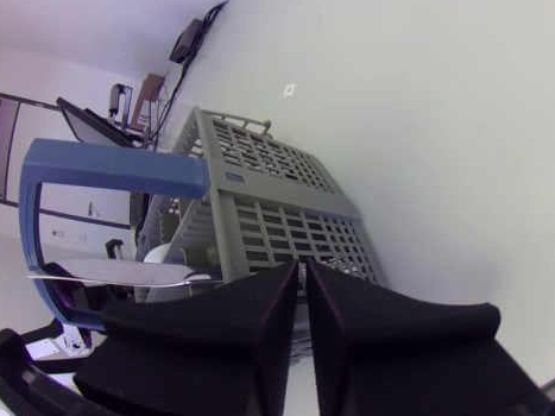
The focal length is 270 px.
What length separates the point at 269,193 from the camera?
0.135 meters

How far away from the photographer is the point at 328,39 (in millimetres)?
250

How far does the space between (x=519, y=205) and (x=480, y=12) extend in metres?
0.147

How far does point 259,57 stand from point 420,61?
0.918ft

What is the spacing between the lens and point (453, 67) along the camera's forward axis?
0.456 feet

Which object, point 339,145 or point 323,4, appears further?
point 323,4

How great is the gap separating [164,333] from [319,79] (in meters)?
0.268

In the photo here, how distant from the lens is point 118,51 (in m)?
1.367

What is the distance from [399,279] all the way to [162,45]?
155.4cm

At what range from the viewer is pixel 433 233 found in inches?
5.70

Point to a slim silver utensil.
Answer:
(114, 276)

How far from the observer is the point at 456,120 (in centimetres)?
13.7

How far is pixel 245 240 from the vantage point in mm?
114

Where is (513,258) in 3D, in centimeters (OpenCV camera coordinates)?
(12.5, 2.9, 10.1)

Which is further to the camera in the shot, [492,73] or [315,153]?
[315,153]

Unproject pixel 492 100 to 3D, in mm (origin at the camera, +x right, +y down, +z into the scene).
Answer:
(131, -66, 117)

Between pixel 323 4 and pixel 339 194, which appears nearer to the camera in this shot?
pixel 339 194

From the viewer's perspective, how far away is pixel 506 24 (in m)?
0.100
